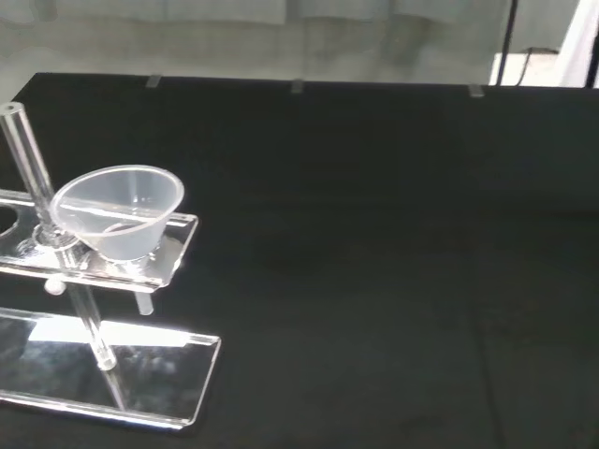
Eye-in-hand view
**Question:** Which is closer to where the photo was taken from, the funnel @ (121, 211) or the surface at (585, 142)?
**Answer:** The funnel @ (121, 211).

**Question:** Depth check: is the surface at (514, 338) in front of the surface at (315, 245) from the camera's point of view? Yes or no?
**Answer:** Yes.

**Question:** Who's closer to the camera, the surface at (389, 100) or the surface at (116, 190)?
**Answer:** The surface at (116, 190).

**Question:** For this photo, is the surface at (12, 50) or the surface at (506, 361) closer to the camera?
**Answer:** The surface at (506, 361).

